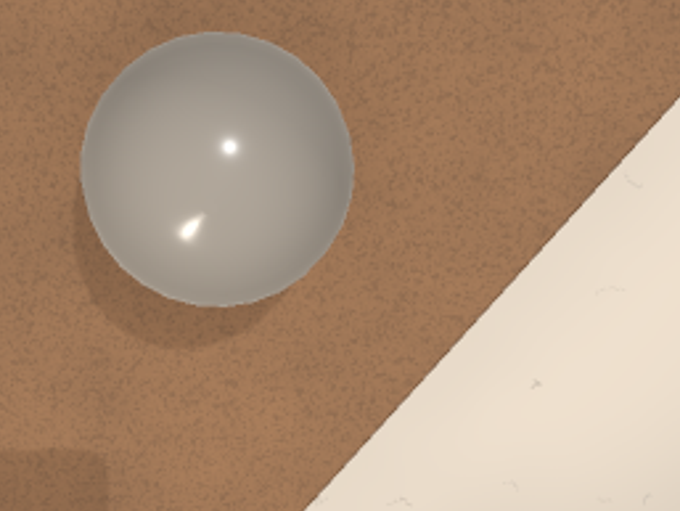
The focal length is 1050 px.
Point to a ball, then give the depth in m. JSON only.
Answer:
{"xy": [218, 168], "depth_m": 0.139}

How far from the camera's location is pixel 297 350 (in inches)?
7.56

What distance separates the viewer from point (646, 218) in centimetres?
22.5

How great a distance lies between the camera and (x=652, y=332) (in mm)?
234

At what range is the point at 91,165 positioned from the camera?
14.7 cm

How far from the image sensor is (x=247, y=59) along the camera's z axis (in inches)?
5.75

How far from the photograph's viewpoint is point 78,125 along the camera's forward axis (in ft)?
0.579

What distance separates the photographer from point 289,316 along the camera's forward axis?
190 mm
